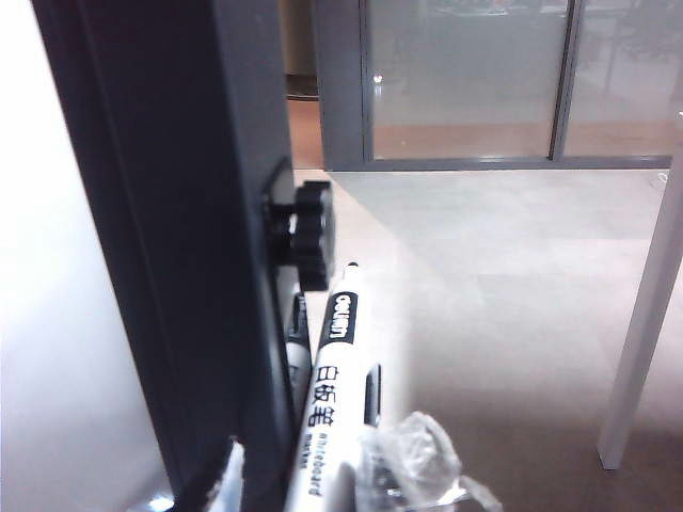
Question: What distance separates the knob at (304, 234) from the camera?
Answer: 8.7 cm

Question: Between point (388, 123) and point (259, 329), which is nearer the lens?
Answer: Point (259, 329)

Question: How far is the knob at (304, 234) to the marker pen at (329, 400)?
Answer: 4.2 cm

